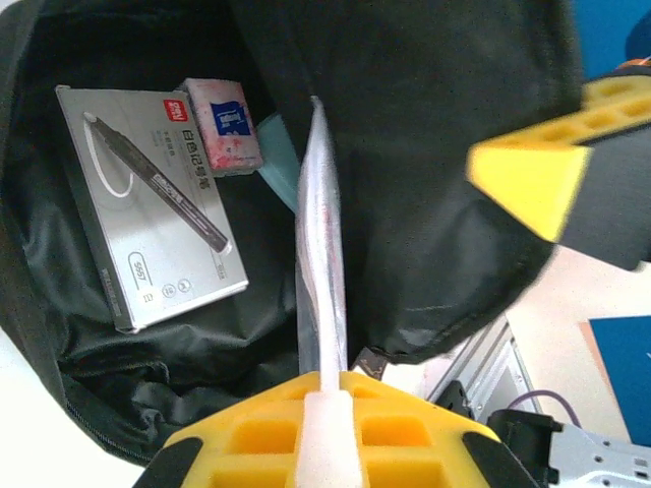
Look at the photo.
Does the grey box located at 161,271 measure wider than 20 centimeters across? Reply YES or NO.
NO
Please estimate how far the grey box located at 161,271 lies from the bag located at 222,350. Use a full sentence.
The vector from the grey box located at 161,271 to the bag located at 222,350 has a length of 8.3 centimeters.
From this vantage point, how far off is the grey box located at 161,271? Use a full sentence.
In this image, the depth of the grey box located at 161,271 is roughly 24.4 centimeters.
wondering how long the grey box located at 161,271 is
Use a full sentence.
Tip to tip, the grey box located at 161,271 measures about 14.2 centimeters.
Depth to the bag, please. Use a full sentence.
The distance between the lens and the bag is 29.5 centimeters.
